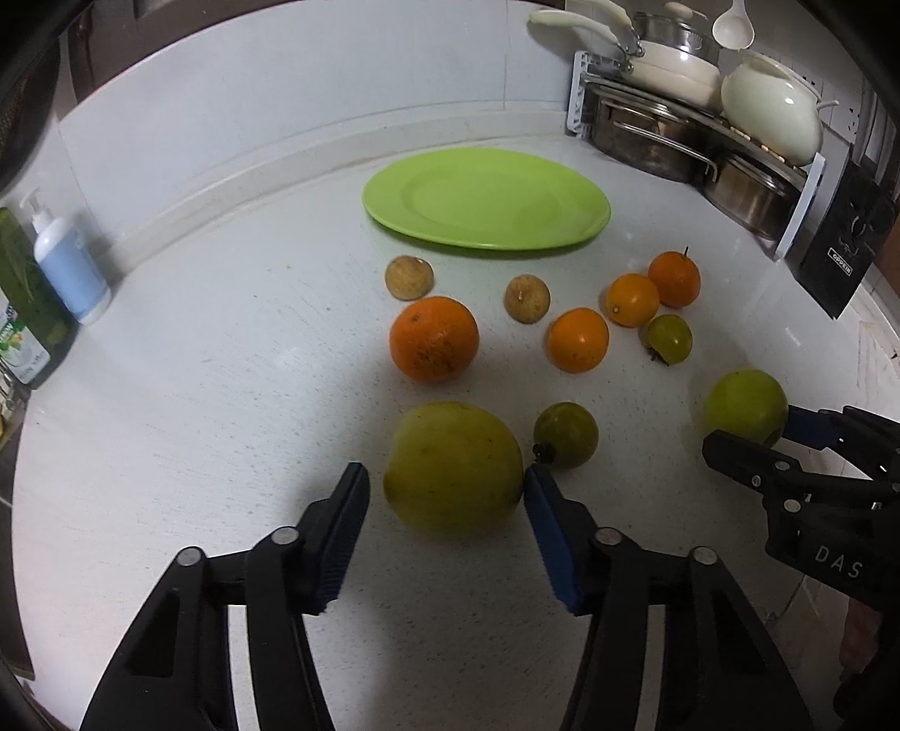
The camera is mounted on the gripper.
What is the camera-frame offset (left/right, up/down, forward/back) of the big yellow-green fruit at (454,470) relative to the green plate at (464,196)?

left: 0.014 m / down: 0.197 m / back: 0.185 m

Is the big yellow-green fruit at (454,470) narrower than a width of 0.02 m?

no

